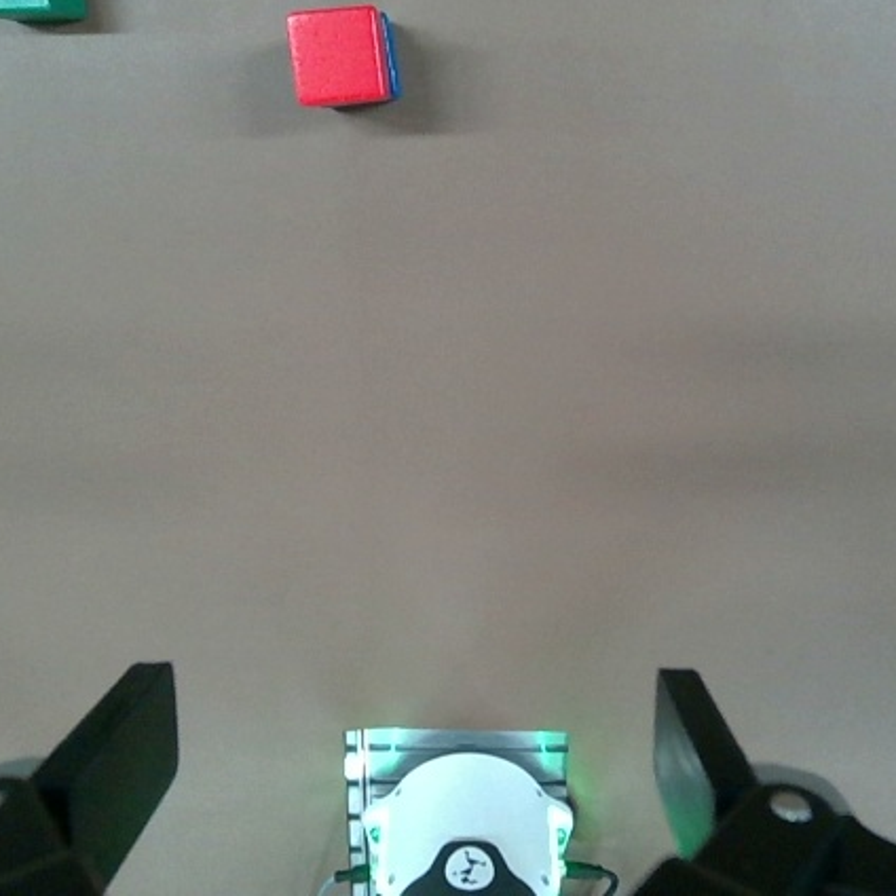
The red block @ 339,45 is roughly 5.7 cm across.
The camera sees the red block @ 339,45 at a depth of 47.1 cm.
